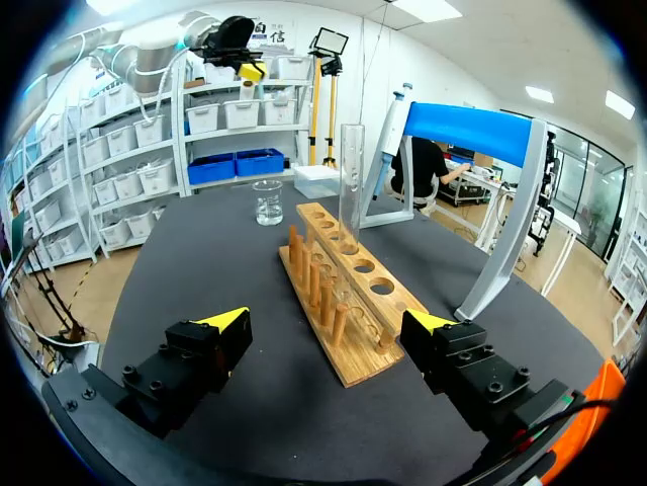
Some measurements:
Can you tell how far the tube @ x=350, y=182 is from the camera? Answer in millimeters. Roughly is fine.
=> about 178 mm
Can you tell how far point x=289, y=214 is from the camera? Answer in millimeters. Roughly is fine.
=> about 495 mm
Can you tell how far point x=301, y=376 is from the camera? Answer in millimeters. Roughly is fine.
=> about 176 mm
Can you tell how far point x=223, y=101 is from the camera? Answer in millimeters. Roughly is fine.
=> about 1612 mm
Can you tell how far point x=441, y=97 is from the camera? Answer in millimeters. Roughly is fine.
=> about 2679 mm
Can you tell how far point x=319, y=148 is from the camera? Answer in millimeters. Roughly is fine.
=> about 2327 mm
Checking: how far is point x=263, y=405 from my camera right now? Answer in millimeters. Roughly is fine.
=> about 143 mm
